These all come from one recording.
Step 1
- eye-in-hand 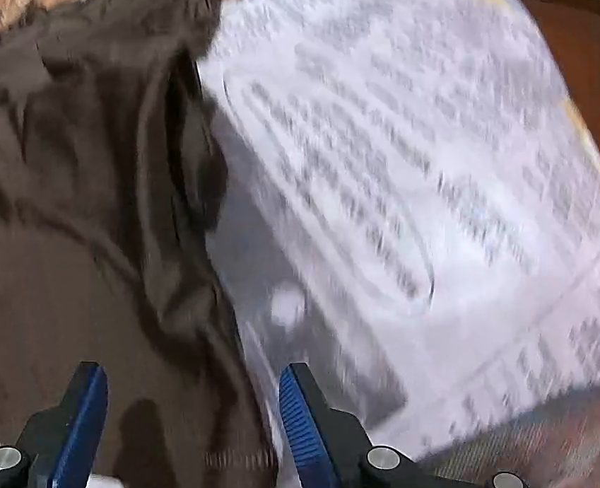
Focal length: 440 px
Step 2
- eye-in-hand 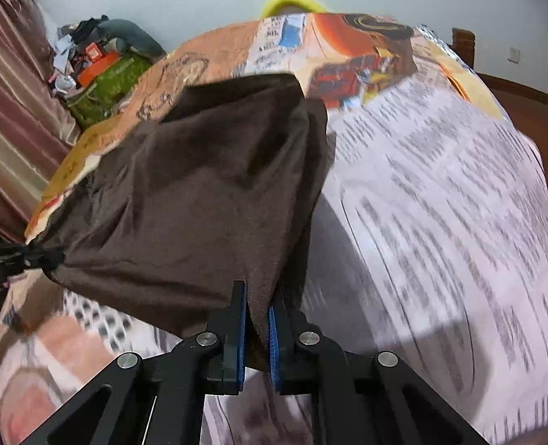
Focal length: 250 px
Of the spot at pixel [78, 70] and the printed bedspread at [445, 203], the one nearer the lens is the printed bedspread at [445, 203].
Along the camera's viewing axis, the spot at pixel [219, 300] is 12 centimetres out.
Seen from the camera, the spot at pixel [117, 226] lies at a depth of 19 centimetres.
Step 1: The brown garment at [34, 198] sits 16 centimetres from the camera.
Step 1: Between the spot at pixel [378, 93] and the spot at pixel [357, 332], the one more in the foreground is the spot at pixel [357, 332].
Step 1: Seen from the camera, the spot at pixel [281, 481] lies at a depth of 12 centimetres.
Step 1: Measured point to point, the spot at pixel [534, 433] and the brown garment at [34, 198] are 21 centimetres apart.
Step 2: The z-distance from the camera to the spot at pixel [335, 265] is 12 centimetres.
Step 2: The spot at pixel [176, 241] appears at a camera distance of 16 centimetres.
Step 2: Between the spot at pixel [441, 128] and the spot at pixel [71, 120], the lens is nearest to the spot at pixel [441, 128].
